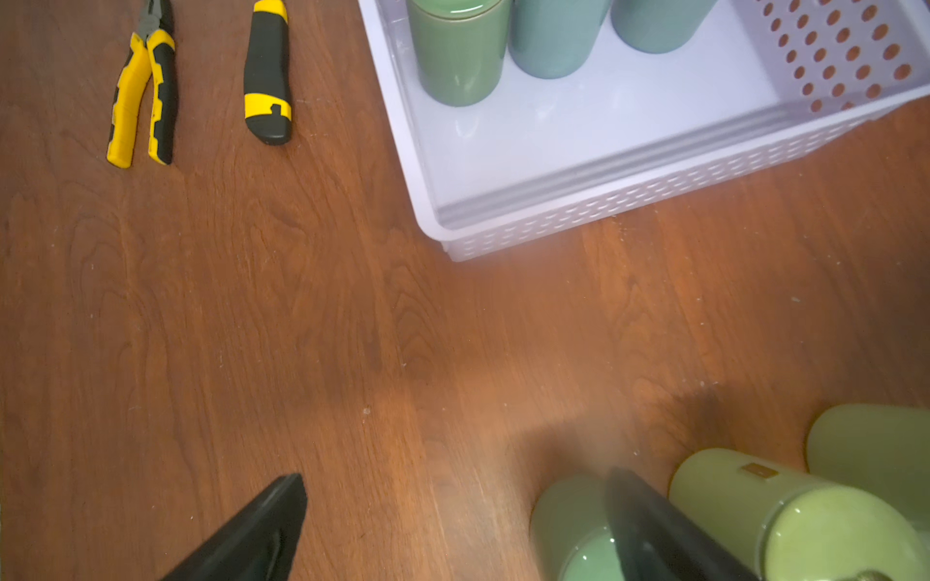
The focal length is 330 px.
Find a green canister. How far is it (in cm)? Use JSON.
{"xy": [457, 29], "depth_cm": 22.6}
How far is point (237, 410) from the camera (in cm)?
26.6
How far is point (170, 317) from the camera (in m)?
0.281
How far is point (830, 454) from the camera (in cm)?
22.4
